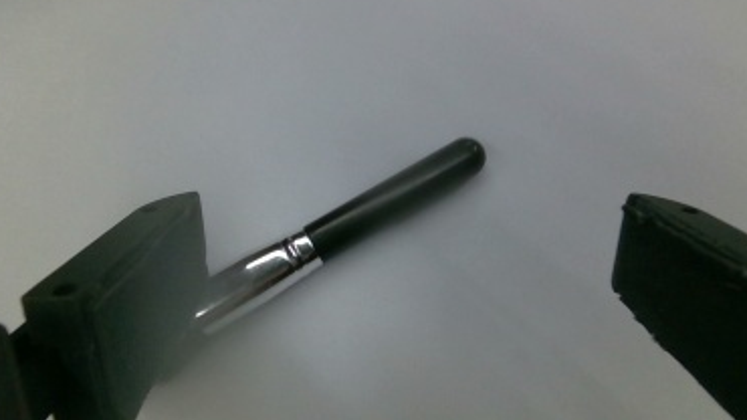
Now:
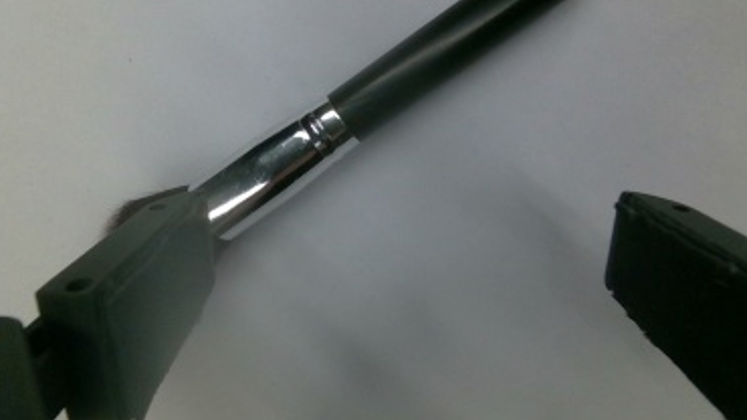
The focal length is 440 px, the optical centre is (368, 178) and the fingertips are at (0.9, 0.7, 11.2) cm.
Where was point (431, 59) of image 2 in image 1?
[380, 206]
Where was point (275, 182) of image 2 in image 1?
[256, 287]
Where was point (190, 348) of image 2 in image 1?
out of view
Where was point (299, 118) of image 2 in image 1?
[280, 240]
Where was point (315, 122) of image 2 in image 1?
[292, 244]
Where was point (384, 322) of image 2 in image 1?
out of view
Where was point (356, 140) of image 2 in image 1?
[321, 261]
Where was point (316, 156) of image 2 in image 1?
[290, 269]
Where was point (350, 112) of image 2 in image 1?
[319, 238]
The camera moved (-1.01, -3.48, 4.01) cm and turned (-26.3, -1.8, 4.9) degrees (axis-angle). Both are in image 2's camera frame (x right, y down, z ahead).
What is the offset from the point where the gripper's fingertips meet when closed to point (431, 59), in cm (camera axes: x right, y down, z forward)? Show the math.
Same point in image 1: (380, 206)
Lens distortion: small
Without the rotation = (380, 206) rotated by (26.3, 1.8, -4.9) degrees = (389, -7)
Shift in y = -7 - 59 = -66 px
Pixels from centre = -7 - 178 = -185 px
Depth = (focal length · move down - pixels from centre · move ahead) / shift = (440 · (-3.48) - (-185) · 4.01) / (-66) = (-1531.2 - (-741.85)) / (-66) = -789.35 / (-66) = 12.0 cm
Right of the camera = (x - centre x) · depth / focal length = (431 - 368) · 12.0 / 440 = 1.7 cm
Down from the camera = (y - centre y) · depth / focal length = (59 - 178) · 12.0 / 440 = -3.2 cm
Offset = (right, down, depth) - fingertips = (1.7, -3.2, 12.0) - (0.9, 0.7, 11.2) = (0.8, -3.9, 0.8) cm
Between the fingers? no
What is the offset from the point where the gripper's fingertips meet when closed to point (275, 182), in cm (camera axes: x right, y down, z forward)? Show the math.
Same point in image 1: (256, 287)
Lens distortion: small
Without the rotation = (256, 287) rotated by (26.3, 1.8, -4.9) degrees = (273, 90)
Shift in y = 90 - 182 = -92 px
Pixels from centre = 90 - 178 = -88 px
Depth = (focal length · move down - pixels from centre · move ahead) / shift = (440 · (-3.48) - (-88) · 4.01) / (-92) = (-1531.2 - (-352.88)) / (-92) = -1178.32 / (-92) = 12.8 cm
Right of the camera = (x - centre x) · depth / focal length = (275 - 368) · 12.8 / 440 = -2.7 cm
Down from the camera = (y - centre y) · depth / focal length = (182 - 178) · 12.8 / 440 = 0.1 cm
Offset = (right, down, depth) - fingertips = (-2.7, 0.1, 12.8) - (0.9, 0.7, 11.2) = (-3.6, -0.6, 1.6) cm
Between the fingers? no
